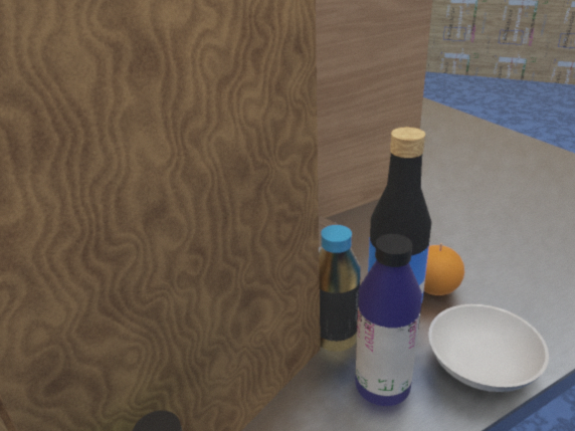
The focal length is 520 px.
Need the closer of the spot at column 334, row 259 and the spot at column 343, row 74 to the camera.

The nearer one is the spot at column 334, row 259.

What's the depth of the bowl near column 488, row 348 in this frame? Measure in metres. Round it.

About 0.55 metres.

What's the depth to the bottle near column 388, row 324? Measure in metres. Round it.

It's roughly 0.44 metres from the lens.

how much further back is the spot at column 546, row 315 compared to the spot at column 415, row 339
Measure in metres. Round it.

0.12 metres behind.

